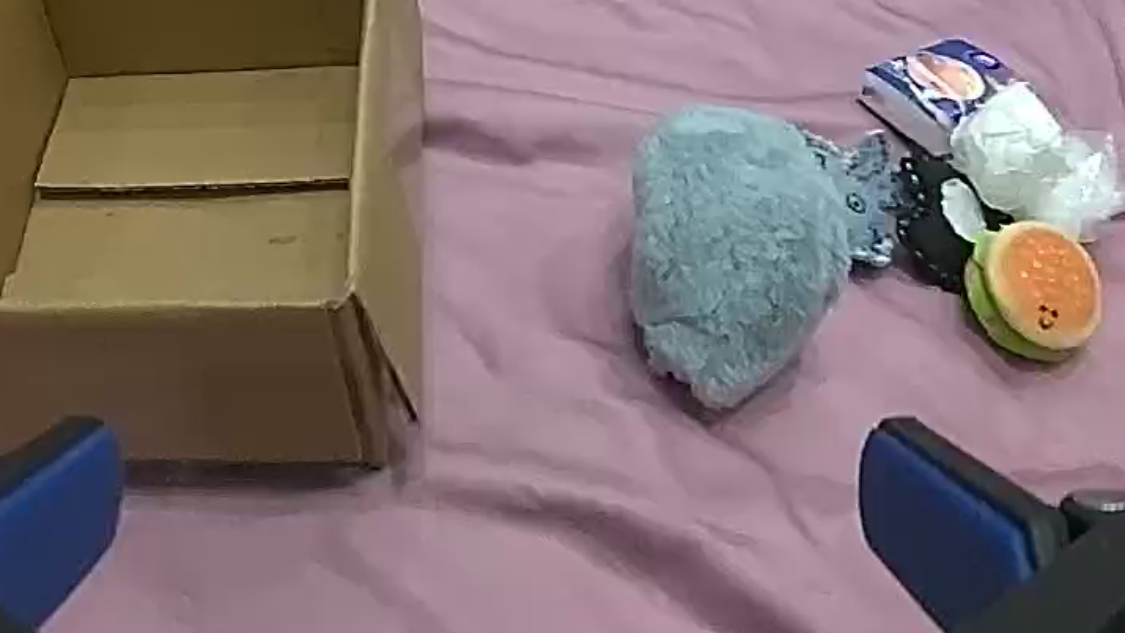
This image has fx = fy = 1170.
[request] Check whether the width of the grey-blue plush is under 150 mm.
[reply] yes
[request] Give me the range from the camera to the cardboard box at (x=143, y=211).
[reply] It's about 429 mm away.
[request] How far is the grey-blue plush from where the picture was taken?
[reply] Its depth is about 359 mm.
